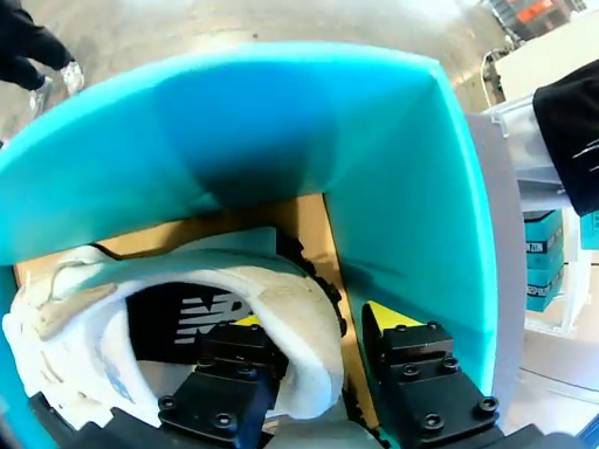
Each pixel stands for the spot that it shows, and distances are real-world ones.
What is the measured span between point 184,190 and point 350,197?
91 mm

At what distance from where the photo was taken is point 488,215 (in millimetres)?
60

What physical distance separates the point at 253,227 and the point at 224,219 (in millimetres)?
22

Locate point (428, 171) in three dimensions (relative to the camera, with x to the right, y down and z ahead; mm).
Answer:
(43, -18, 74)

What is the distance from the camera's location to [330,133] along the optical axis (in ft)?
0.29

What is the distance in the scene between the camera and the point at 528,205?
2.377 ft

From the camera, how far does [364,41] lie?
1101 millimetres

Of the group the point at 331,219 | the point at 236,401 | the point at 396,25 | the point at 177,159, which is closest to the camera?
the point at 236,401

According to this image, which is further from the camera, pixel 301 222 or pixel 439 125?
pixel 301 222

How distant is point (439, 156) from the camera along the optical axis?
0.220 feet

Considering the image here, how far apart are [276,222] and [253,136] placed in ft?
0.35

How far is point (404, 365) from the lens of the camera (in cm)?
6.7

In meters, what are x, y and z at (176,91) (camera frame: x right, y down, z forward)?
(-0.030, -0.030, 0.046)

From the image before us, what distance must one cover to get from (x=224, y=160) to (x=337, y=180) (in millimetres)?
82

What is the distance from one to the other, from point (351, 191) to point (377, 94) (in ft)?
0.25

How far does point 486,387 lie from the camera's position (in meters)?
0.06

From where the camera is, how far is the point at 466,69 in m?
1.29

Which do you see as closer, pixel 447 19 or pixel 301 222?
pixel 301 222

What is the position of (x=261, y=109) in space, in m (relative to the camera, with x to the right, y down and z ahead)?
(-0.011, -0.032, 0.064)

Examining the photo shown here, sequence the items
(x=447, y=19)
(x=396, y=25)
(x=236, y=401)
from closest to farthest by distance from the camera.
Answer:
1. (x=236, y=401)
2. (x=396, y=25)
3. (x=447, y=19)

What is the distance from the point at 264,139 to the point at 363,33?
60.96 inches

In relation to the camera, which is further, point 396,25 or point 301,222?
point 396,25

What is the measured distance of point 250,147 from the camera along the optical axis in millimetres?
86
